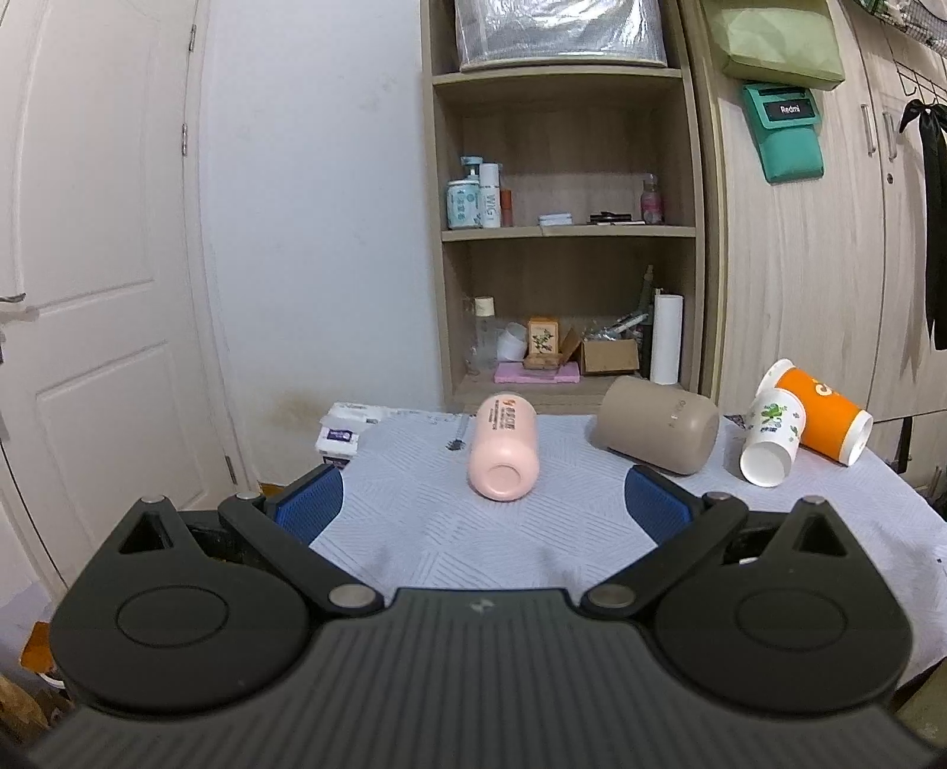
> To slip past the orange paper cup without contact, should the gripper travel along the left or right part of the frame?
left
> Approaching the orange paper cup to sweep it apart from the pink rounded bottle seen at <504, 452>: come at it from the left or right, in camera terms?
left
